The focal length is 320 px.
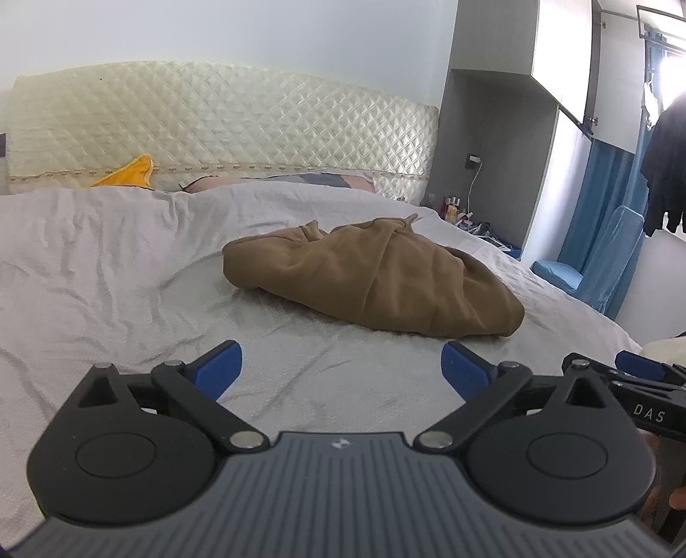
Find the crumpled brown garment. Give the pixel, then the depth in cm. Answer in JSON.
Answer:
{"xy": [377, 283], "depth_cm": 55.6}

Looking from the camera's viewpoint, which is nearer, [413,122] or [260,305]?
[260,305]

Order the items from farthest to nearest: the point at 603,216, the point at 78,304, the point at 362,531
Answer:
1. the point at 603,216
2. the point at 78,304
3. the point at 362,531

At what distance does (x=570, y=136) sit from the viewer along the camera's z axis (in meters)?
1.498

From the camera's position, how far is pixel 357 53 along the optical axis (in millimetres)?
1215

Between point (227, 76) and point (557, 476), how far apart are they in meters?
1.218

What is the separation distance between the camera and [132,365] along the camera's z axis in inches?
15.38

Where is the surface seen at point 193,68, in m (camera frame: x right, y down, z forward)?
(-0.505, -0.688, 0.851)

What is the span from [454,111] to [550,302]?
1.238 meters

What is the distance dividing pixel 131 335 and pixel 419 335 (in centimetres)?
49.4

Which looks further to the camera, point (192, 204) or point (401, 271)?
point (192, 204)

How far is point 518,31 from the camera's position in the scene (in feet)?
3.445

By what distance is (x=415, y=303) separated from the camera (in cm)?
55.5

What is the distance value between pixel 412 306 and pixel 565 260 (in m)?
2.148

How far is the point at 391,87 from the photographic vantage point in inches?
54.08

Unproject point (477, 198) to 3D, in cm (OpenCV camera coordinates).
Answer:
(80.3, -45.9, 183.6)

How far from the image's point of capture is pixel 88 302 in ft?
1.589

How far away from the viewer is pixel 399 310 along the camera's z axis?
1.799 ft
